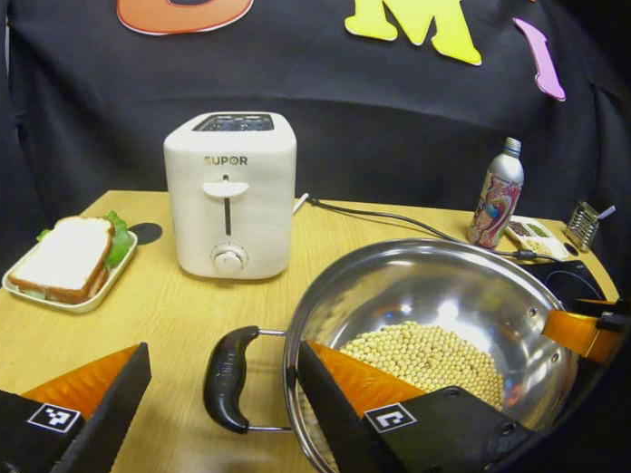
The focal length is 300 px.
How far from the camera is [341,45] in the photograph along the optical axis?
427mm

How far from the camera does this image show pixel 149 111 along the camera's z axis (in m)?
0.403

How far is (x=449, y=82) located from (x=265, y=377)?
25.96 inches

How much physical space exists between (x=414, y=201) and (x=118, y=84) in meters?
0.655

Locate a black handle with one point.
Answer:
[231,365]

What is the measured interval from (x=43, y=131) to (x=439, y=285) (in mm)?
664

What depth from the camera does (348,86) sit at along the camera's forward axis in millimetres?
474

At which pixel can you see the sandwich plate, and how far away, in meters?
[65,265], 0.187 meters

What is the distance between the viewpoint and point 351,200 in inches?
23.76

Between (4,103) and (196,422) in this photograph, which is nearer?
(196,422)

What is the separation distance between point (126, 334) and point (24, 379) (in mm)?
104

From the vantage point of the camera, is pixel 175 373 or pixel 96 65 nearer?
pixel 175 373

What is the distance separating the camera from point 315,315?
180mm

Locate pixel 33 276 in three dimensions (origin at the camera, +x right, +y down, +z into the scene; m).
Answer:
(-0.247, 0.046, 0.165)

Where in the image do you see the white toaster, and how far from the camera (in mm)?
[231,192], 206 mm

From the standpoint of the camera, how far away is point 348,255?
0.715 ft

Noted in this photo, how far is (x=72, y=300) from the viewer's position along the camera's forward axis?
0.175 meters

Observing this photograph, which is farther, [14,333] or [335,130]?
[335,130]

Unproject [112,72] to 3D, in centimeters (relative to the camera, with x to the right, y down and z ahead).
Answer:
(-32.7, -33.5, 33.7)

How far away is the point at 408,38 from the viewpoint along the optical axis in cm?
43.3
